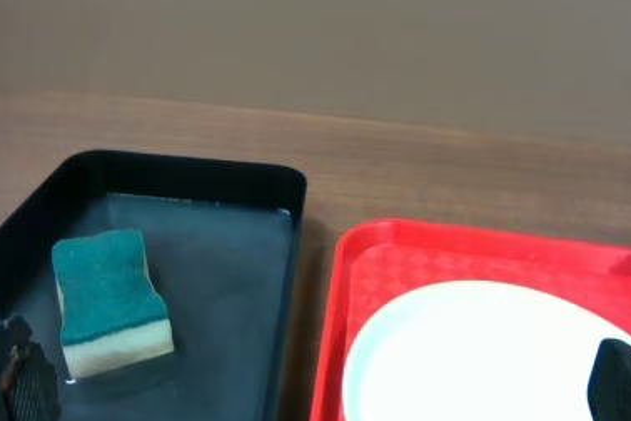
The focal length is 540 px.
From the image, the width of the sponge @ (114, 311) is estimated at 49 mm.
